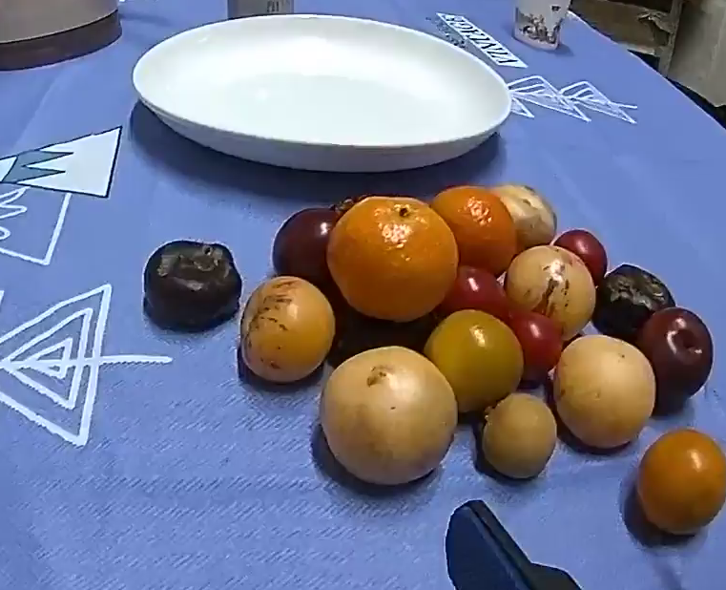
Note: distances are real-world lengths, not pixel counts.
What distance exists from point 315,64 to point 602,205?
250 millimetres

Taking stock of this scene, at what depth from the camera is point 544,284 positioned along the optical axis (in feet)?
0.791

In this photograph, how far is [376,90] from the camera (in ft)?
1.413

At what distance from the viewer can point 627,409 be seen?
204 millimetres

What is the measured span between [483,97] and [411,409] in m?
0.296

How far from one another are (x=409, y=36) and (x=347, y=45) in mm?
54

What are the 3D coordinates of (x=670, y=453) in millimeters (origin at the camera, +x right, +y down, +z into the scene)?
(113, 51, 184)

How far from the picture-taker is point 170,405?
0.202 metres

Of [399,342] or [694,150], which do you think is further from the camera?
[694,150]

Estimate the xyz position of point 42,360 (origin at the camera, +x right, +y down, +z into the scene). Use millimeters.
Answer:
(-127, 25, 208)

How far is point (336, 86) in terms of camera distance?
42.6 cm

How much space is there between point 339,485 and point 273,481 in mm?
22

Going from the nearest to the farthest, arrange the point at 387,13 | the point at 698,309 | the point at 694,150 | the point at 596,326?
the point at 596,326 → the point at 698,309 → the point at 694,150 → the point at 387,13

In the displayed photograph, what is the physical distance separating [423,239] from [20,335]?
0.168 m

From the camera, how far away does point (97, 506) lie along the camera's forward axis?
16.7 cm

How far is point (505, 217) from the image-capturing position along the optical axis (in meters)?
0.260

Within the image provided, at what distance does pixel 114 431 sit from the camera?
190mm

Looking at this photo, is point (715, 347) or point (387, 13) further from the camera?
point (387, 13)

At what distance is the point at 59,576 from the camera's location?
14.6 centimetres

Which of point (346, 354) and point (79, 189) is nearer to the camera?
point (346, 354)

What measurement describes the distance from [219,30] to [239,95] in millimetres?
87

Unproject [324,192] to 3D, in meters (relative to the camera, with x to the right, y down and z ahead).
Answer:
(-0.020, -0.057, 0.322)

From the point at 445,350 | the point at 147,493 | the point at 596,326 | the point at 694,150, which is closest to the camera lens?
the point at 147,493
